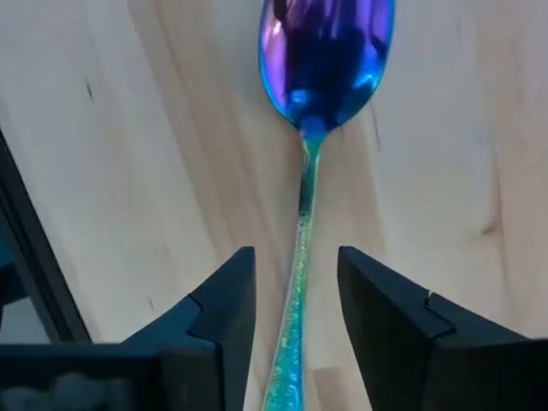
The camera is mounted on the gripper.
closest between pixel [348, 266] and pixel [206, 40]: Pixel [348, 266]
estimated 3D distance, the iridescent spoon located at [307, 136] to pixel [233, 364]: 0.090 meters
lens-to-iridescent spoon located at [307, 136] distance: 0.138 meters
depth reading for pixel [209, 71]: 0.139 meters
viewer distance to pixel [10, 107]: 0.149 meters
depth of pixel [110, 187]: 0.154 meters
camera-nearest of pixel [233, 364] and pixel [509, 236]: Pixel [233, 364]
